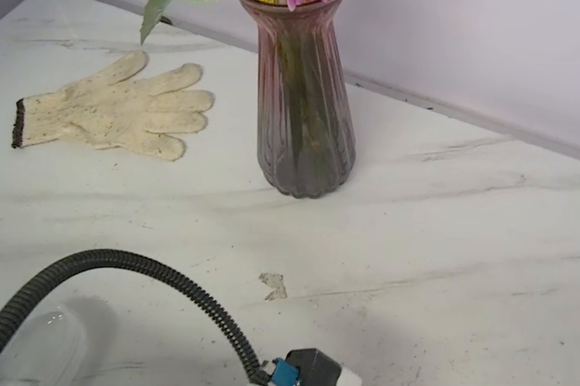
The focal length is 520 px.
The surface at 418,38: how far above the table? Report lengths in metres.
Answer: 0.061
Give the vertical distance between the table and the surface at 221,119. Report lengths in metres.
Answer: 0.000
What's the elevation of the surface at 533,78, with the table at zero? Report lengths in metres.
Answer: 0.053
